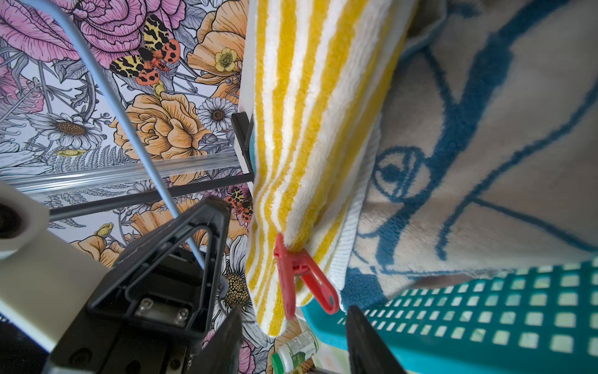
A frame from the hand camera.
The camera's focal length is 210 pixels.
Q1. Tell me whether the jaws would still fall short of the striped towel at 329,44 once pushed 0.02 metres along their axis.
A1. yes

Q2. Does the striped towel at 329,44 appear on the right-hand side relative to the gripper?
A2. yes

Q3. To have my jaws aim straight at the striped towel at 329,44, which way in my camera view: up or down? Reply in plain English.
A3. I'd say up.

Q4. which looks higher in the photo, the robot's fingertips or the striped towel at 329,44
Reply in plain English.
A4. The striped towel at 329,44 is higher in the photo.

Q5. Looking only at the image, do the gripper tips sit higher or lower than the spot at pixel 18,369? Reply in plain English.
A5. The gripper tips are higher in the image.

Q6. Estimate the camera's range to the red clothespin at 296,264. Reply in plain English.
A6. The depth is 0.125 metres.

